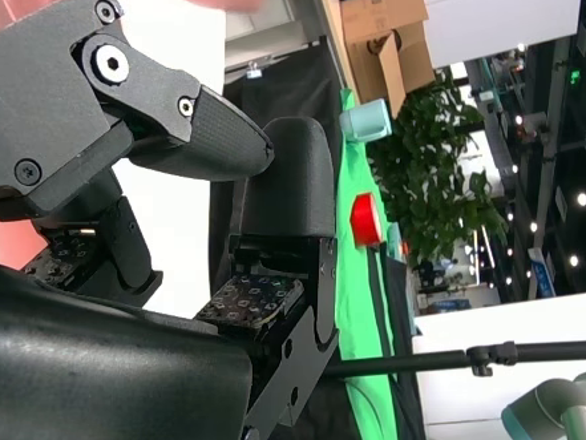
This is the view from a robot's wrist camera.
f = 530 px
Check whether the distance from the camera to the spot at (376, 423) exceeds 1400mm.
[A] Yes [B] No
[B] No
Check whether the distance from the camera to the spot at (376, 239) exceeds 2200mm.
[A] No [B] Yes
[A] No
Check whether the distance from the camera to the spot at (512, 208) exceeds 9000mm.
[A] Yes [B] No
[B] No
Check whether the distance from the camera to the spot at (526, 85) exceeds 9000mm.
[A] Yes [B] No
[B] No
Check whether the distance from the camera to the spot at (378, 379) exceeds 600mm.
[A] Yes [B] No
[A] Yes
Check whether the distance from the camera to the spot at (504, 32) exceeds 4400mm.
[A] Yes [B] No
[B] No
